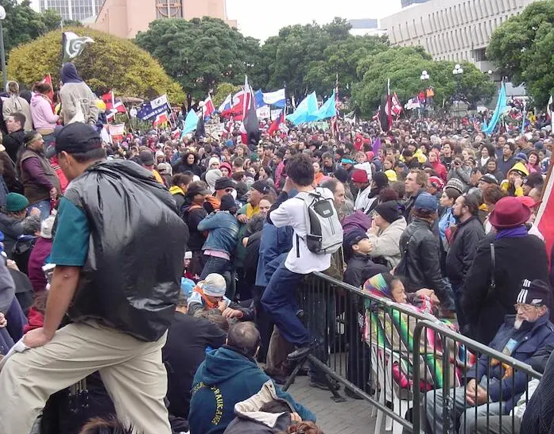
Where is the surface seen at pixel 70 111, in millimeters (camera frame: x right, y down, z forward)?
(-2781, -1422, 10486)

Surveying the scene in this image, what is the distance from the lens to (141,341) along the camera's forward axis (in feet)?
12.0

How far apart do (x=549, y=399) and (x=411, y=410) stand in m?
3.27

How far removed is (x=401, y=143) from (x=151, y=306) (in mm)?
17324

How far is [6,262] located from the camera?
19.4 ft

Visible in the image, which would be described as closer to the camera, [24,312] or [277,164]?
[24,312]

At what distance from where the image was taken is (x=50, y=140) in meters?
11.0

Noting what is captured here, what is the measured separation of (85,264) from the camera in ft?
11.1

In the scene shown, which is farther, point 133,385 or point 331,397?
point 331,397

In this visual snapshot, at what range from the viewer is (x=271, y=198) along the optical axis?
349 inches

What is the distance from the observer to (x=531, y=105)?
45055 millimetres

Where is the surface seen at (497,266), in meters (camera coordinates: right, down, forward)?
(1.68, 0.37, 5.91)

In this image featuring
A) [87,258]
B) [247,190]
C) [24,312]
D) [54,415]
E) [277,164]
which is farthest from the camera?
[277,164]

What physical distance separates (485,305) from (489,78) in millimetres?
71036

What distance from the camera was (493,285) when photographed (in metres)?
5.96

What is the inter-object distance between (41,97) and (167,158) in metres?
8.27

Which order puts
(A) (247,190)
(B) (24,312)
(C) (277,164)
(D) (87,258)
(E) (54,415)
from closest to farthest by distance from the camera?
(D) (87,258)
(E) (54,415)
(B) (24,312)
(A) (247,190)
(C) (277,164)

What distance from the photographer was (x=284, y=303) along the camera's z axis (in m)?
6.93

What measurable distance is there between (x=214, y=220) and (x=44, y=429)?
4.69m

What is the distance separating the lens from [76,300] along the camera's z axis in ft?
11.3

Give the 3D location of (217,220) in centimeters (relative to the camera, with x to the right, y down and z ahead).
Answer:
(-65, 3, 855)

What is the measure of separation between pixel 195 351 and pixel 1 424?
2072mm

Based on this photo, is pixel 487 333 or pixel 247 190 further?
pixel 247 190
